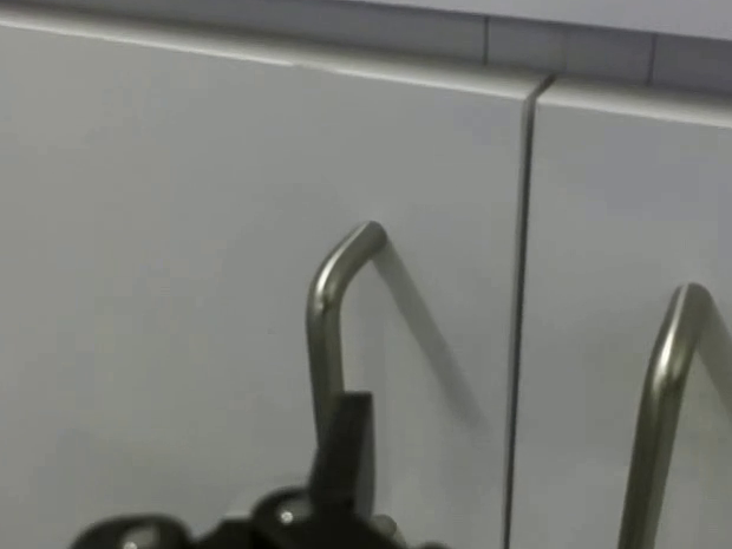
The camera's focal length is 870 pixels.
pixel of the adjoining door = 92,231
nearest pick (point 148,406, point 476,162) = Point 476,162
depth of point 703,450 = 21.5 cm
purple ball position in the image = No purple ball visible
